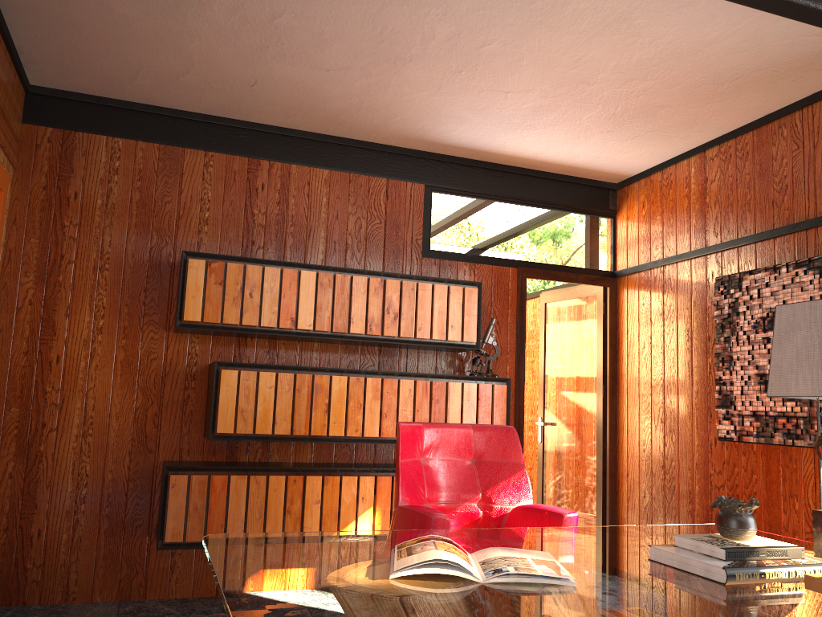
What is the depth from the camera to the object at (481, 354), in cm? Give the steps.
Opposite edges: (492, 317), (483, 375)
Physical size parallel to the image plane ≈ 34.4 cm
Size in the image = sqrt((492 - 483)^2 + (375 - 317)^2) = 59 px
Focal length ≈ 710 px
Depth = focal length * physical size / size in the image = 710 * 34.4 / 59 = 414.0 cm
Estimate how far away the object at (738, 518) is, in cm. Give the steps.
Opposite edges: (712, 505), (759, 505)
Physical size parallel to the image plane ≈ 12.6 cm
Size in the image = 759 - 712 = 47 px
Depth = focal length * physical size / size in the image = 710 * 12.6 / 47 = 190.3 cm
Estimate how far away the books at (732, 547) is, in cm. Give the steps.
Opposite edges: (674, 545), (804, 550)
Physical size parallel to the image plane ≈ 34.3 cm
Size in the image = sqrt((804 - 674)^2 + (550 - 545)^2) = 130 px
Depth = focal length * physical size / size in the image = 710 * 34.3 / 130 = 187.3 cm
